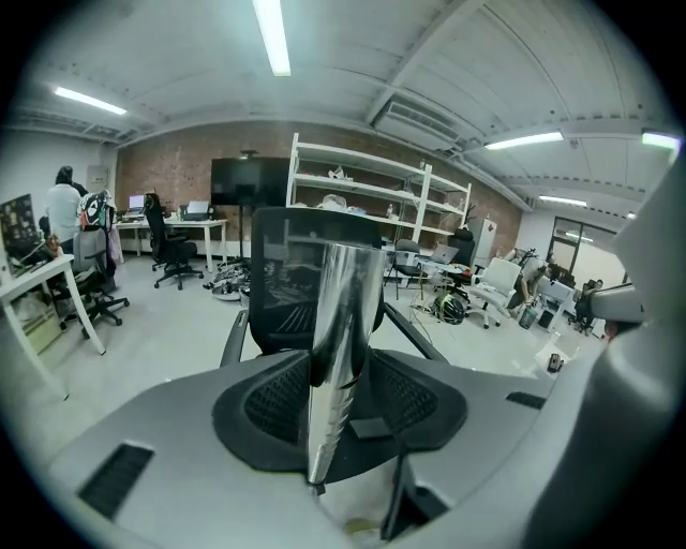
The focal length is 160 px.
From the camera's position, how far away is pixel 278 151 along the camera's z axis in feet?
7.75

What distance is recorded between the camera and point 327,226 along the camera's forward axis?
597 mm

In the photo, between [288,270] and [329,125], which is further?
[329,125]

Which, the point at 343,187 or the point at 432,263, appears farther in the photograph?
the point at 343,187

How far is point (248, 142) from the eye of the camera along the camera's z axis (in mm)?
2191

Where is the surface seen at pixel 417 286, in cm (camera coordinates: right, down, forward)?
(138.8, 27.7, 280.8)

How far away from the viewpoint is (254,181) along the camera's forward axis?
212.3 centimetres

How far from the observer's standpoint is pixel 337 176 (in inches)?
90.93

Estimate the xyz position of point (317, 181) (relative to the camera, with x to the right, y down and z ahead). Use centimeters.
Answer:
(-35.8, -136.4, 226.5)

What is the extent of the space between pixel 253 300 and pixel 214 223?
8.185ft

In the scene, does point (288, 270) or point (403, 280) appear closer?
point (288, 270)

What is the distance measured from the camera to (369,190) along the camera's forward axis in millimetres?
2386

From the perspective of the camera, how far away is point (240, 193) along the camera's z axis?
2140 mm

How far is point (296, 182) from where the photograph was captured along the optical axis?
2.48 m

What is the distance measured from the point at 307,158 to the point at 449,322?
3.31 metres

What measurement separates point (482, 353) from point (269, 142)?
430.5 centimetres

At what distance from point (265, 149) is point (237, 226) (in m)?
1.47

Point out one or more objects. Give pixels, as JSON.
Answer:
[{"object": "wand", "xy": [340, 344]}]
